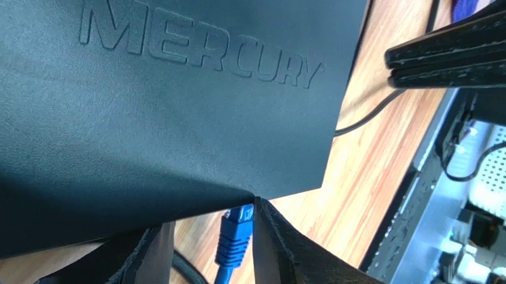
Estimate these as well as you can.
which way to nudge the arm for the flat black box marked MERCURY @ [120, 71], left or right With respect to the fingers, the flat black box marked MERCURY @ [120, 71] is located on the left.
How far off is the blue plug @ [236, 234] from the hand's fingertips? The blue plug @ [236, 234] lies roughly 2.0 cm from the fingertips.
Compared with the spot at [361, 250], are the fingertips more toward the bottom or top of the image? The fingertips are nearer the top of the image than the spot at [361, 250].
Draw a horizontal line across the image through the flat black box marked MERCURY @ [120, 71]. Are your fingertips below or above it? The fingertips appear below the flat black box marked MERCURY @ [120, 71] in the image.
